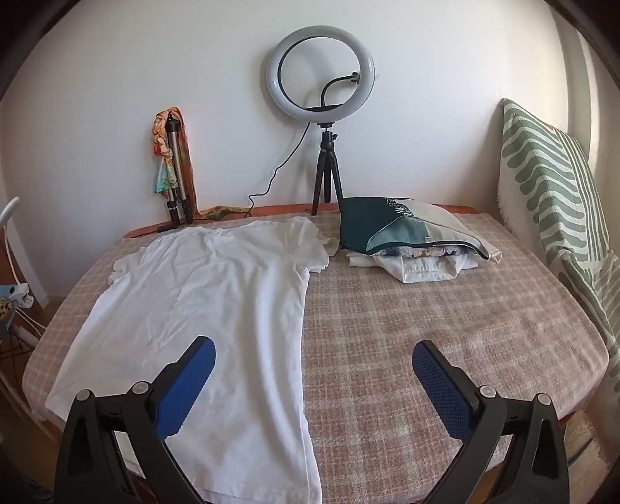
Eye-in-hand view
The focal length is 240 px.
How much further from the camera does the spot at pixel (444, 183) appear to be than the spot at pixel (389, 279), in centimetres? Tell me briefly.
Something like 26.2 centimetres.
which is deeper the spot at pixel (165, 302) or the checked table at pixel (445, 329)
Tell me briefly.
the spot at pixel (165, 302)
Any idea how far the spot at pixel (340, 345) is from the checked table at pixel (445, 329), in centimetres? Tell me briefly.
Roughly 13.9 centimetres.
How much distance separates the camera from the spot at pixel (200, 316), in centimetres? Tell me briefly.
It's roughly 30.4 centimetres from the lens.
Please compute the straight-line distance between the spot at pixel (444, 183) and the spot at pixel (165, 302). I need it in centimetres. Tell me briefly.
Just about 77.0 centimetres.
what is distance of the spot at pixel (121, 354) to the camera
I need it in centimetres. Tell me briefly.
23.8 centimetres, roughly.
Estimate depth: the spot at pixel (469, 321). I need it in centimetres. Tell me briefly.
It's 27.1 centimetres away.
